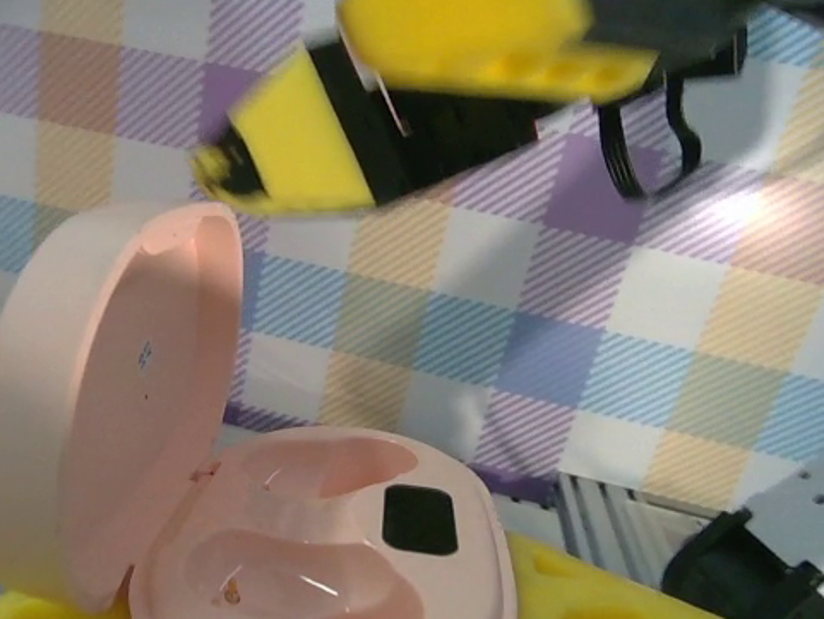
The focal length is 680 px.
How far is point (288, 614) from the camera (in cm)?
6.3
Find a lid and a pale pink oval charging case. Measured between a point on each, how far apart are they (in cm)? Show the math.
Lid: at (120, 453), depth ≈ 7.5 cm
Pale pink oval charging case: at (319, 585), depth ≈ 6.6 cm
Difference in the image plane ≈ 2.5 cm
Depth difference = 7.5 - 6.6 = 0.9 cm
Straight-line distance = sqrt(difference in the image plane^2 + depth difference^2) = sqrt(2.5^2 + 0.9^2) = 2.7 cm
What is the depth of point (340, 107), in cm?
22.8
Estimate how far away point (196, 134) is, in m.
0.680
